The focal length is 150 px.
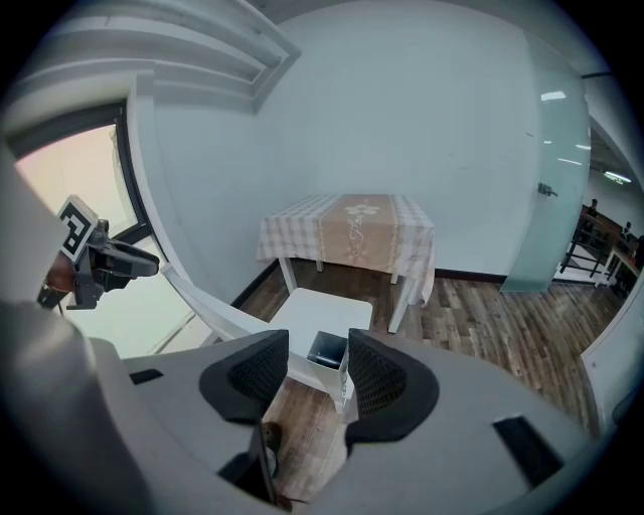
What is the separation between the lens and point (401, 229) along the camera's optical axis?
0.533 m

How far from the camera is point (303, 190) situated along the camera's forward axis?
50.97 inches

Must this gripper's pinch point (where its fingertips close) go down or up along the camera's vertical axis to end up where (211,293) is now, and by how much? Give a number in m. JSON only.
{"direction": "down", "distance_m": 0.215}

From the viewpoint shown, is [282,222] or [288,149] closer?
[282,222]

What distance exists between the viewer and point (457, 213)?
0.929 meters

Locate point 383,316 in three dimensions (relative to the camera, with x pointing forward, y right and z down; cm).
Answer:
(101.6, 45.7, 44.3)

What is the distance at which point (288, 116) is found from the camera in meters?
0.987

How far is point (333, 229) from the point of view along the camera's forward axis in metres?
0.648

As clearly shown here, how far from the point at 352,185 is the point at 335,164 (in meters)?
0.218

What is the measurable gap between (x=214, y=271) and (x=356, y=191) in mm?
1232

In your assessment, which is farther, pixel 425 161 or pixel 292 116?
pixel 292 116

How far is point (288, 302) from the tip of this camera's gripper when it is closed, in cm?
61.9

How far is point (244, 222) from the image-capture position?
1173 mm

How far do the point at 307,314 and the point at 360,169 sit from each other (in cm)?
107.1

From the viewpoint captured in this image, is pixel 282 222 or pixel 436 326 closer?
pixel 282 222

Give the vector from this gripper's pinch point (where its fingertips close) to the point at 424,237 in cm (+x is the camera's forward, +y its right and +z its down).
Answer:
(40.4, 39.8, -12.1)

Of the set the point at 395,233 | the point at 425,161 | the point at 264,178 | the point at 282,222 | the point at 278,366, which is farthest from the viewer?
the point at 264,178

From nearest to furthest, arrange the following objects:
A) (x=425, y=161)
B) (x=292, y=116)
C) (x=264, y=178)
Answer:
(x=425, y=161), (x=292, y=116), (x=264, y=178)

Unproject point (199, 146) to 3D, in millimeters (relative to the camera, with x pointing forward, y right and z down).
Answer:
(698, -789, -712)

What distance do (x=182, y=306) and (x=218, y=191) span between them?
3.227ft

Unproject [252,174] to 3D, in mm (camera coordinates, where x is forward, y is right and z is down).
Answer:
(1159, -598, -704)

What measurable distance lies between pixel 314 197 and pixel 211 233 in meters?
0.786

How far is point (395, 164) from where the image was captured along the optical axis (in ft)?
3.100

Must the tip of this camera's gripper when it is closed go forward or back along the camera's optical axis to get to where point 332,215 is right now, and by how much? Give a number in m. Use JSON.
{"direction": "forward", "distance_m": 0.567}

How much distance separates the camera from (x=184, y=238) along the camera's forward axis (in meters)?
0.724

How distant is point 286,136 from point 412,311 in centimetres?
175.2

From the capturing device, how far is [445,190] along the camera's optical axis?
0.892m
